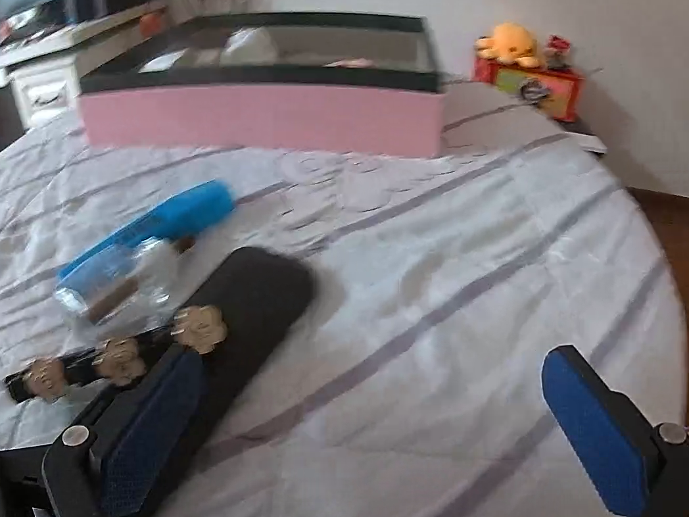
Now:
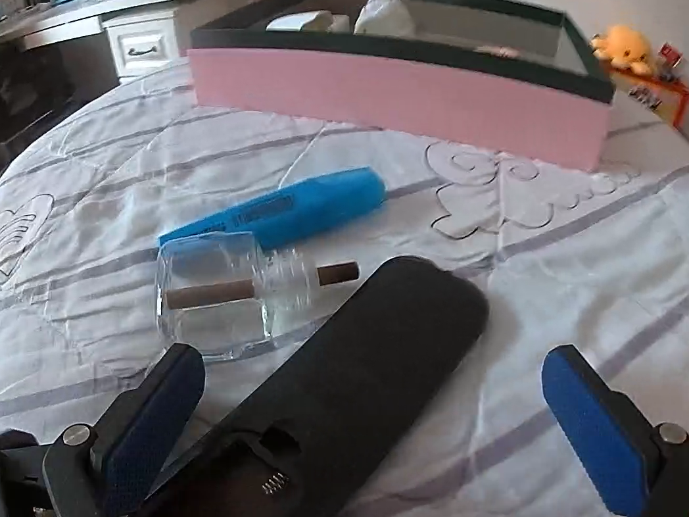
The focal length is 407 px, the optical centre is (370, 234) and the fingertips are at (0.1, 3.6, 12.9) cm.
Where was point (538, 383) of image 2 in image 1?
[363, 338]
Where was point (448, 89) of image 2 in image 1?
[300, 104]
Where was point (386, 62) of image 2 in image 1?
[246, 87]
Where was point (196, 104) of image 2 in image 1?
[88, 145]
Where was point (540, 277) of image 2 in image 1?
[371, 249]
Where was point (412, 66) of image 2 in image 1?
[268, 87]
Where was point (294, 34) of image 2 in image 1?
[164, 73]
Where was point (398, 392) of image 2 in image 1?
[236, 352]
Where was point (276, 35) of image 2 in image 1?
[149, 75]
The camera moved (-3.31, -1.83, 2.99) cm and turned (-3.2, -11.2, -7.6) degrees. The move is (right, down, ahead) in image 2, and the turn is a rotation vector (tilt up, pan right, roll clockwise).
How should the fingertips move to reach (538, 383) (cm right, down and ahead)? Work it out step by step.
In image 1: (363, 338)
Lens distortion: too large to triangulate
Depth ~ 12.0 cm
Right of the camera ~ 5.6 cm
Down from the camera ~ 4.9 cm
Offset = (right, down, depth) - fingertips = (5.6, 4.9, 12.0) - (0.1, 3.6, 12.9) = (5.5, 1.3, -0.9) cm
Between the fingers? no
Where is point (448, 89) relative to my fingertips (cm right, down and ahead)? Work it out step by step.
In image 1: (300, 104)
Lens distortion: too large to triangulate
Depth ~ 21.7 cm
Right of the camera ~ 4.4 cm
Down from the camera ~ -8.2 cm
Offset = (right, down, depth) - fingertips = (4.4, -8.2, 21.7) - (0.1, 3.6, 12.9) = (4.3, -11.8, 8.8) cm
Between the fingers? no
